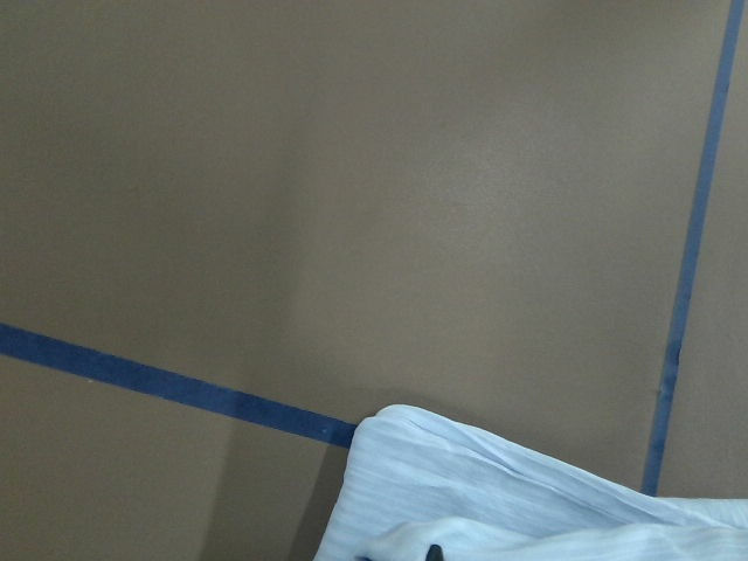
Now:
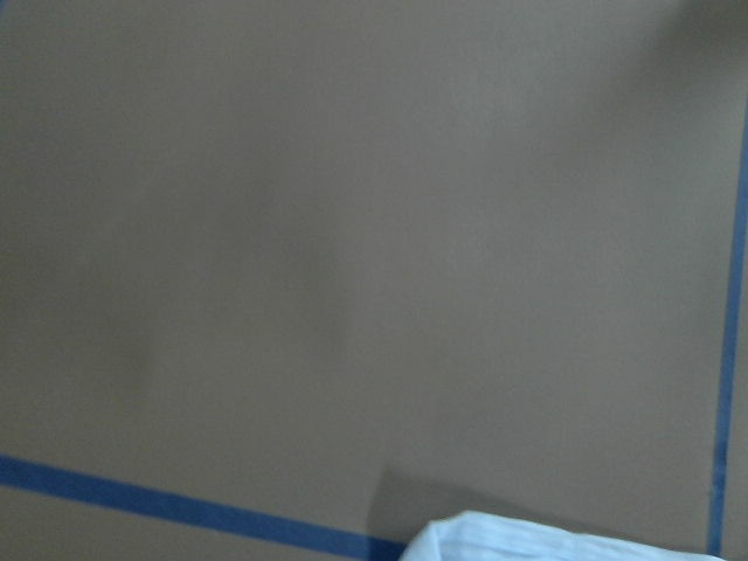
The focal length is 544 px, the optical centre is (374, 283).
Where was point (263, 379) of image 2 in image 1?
[160, 226]
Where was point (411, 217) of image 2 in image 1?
[345, 66]
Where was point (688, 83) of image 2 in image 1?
out of view
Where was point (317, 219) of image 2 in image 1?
[233, 54]
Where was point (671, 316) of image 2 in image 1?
[632, 205]
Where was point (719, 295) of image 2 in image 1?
[686, 188]
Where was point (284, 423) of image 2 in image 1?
[183, 277]
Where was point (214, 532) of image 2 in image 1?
[94, 389]
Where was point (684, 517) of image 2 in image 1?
[631, 417]
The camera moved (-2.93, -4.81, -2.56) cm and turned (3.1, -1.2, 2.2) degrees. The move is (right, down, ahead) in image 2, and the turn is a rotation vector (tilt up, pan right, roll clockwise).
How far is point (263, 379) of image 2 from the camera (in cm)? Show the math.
In image 1: (160, 226)
Lens distortion: small
With the camera's turn undone = (160, 226) rotated by (-3.1, 1.2, -2.2) degrees = (172, 264)
Shift in y = 264 − 379 = -115 px
Pixels from centre = 264 − 283 = -19 px
Depth = (focal length × move down − pixels from centre × move ahead) / shift = (544 × (-4.81) − (-19) × (-2.56)) / (-115) = (-2616.64 − 48.64) / (-115) = -2665.28 / (-115) = 23.2 cm
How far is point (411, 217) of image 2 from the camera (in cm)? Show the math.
In image 1: (345, 66)
Lens distortion: small
With the camera's turn undone = (345, 66) rotated by (-3.1, 1.2, -2.2) degrees = (349, 101)
Shift in y = 101 − 217 = -116 px
Pixels from centre = 101 − 283 = -182 px
Depth = (focal length × move down − pixels from centre × move ahead) / shift = (544 × (-4.81) − (-182) × (-2.56)) / (-116) = (-2616.64 − 465.92) / (-116) = -3082.56 / (-116) = 26.6 cm
